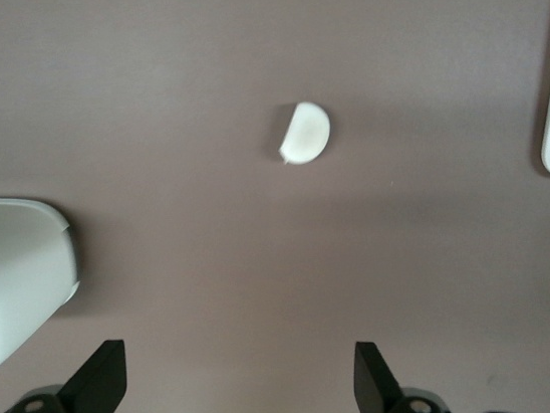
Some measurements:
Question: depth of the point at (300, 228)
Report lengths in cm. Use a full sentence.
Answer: Measured from the camera, the point at (300, 228) is 46.2 cm away.

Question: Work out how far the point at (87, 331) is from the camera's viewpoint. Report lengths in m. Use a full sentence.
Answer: The point at (87, 331) lies at roughly 0.494 m from the camera.

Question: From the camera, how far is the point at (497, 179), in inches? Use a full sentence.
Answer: Measured from the camera, the point at (497, 179) is 17.8 in away.

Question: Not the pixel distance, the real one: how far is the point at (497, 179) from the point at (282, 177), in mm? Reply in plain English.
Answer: Straight-line distance, the point at (497, 179) to the point at (282, 177): 246 mm.

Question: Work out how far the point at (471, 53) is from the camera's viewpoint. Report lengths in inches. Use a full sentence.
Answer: Relative to the camera, the point at (471, 53) sits at a depth of 16.3 in.

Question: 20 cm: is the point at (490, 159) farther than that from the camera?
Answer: Yes.

